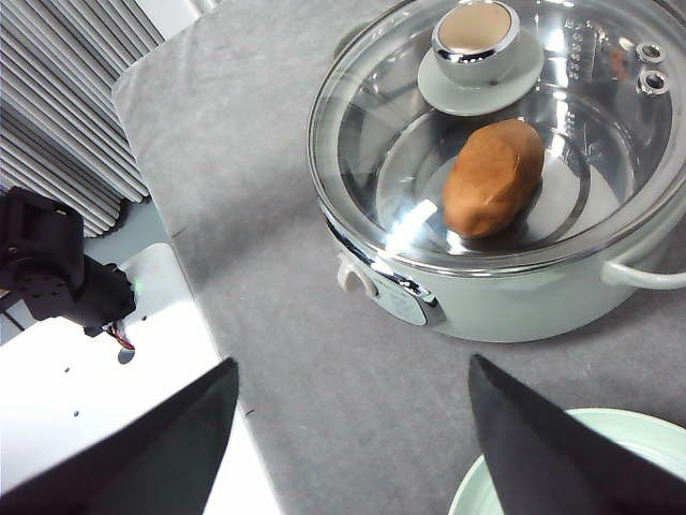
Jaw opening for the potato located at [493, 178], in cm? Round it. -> 6 centimetres
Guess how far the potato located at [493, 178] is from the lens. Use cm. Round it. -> 32 centimetres
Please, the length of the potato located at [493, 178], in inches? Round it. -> 4 inches
